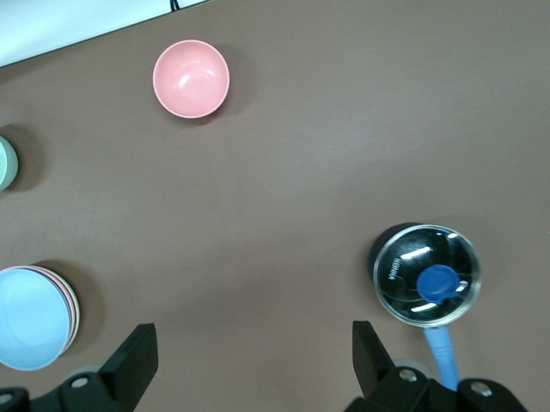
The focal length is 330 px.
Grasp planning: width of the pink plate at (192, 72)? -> The real width of the pink plate at (192, 72) is roughly 137mm.
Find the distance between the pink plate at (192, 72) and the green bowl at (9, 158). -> The pink plate at (192, 72) and the green bowl at (9, 158) sit about 387mm from each other.
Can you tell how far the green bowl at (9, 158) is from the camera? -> The estimated depth of the green bowl at (9, 158) from the camera is 630mm.
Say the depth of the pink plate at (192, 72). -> In this image, the depth of the pink plate at (192, 72) is roughly 626mm.
